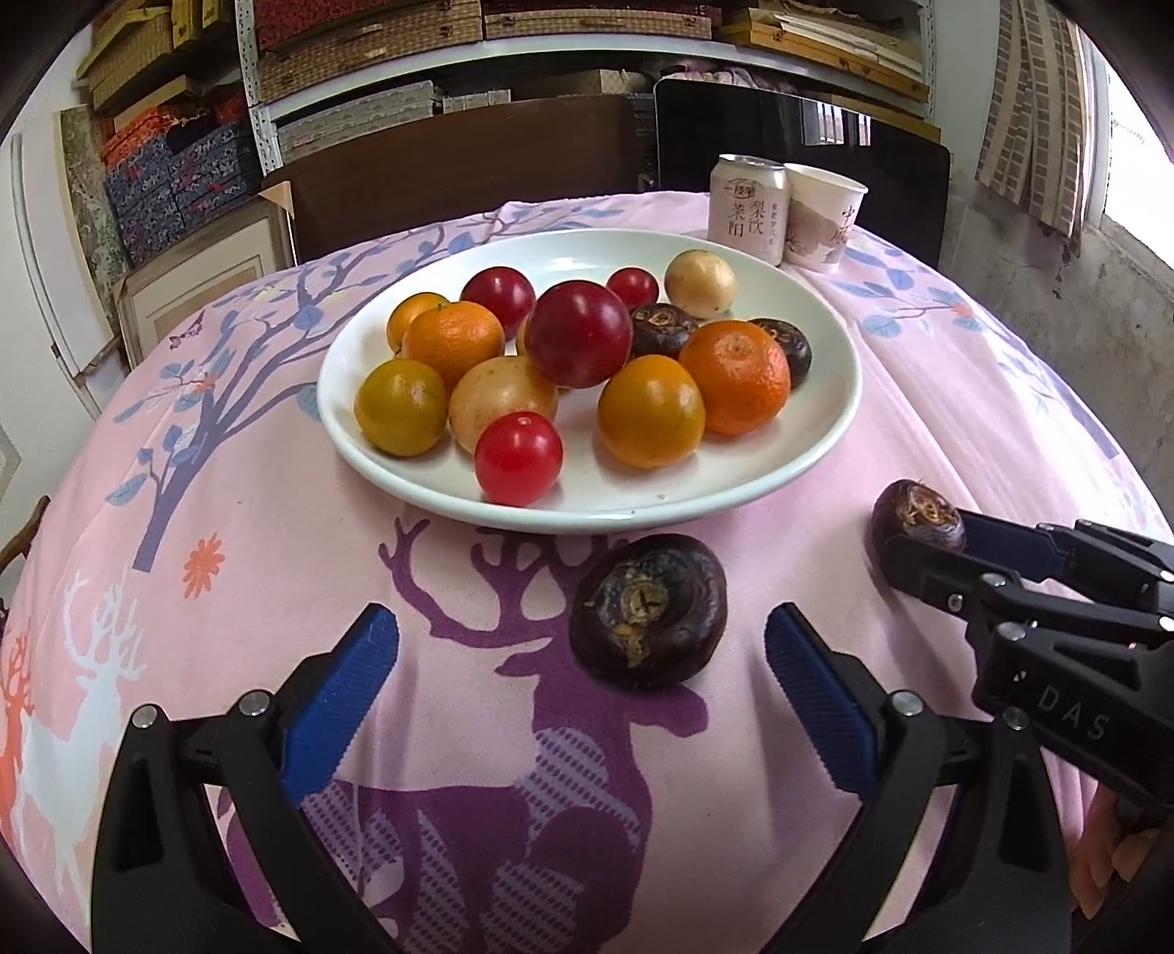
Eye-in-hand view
Measure the width of the fruit at x=650, y=412 from the image.
A. 37 millimeters B. 20 millimeters
A. 37 millimeters

